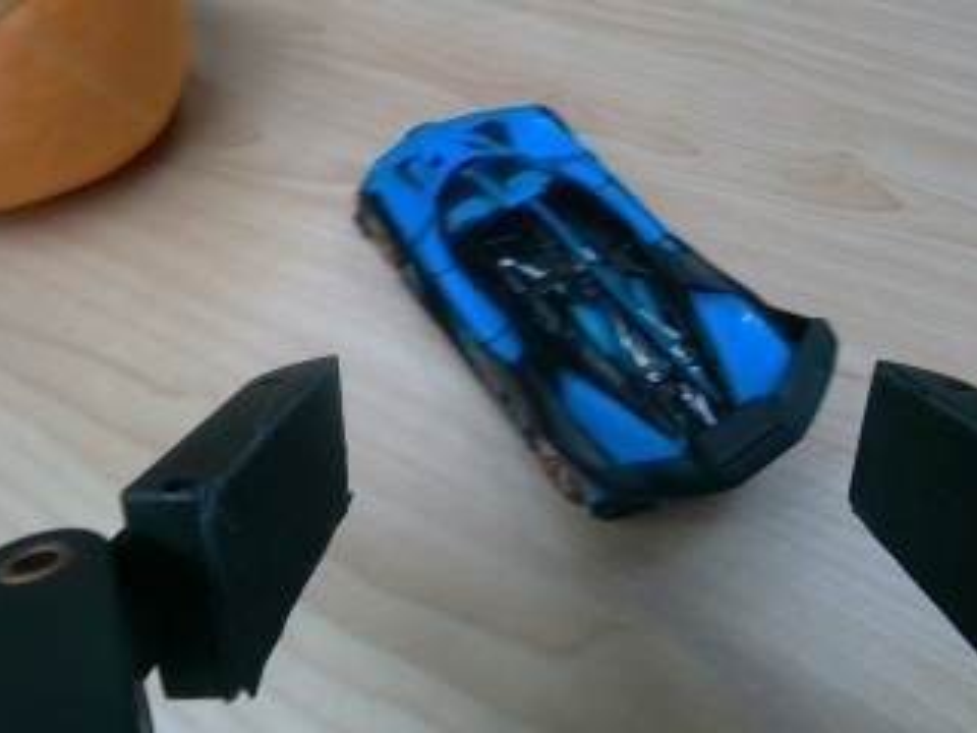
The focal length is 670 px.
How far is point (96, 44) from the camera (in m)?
0.182
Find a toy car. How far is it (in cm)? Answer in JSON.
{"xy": [654, 377], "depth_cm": 15.2}
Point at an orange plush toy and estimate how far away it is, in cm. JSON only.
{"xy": [32, 83], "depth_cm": 17.3}
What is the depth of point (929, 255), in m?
0.203
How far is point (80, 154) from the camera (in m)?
0.198
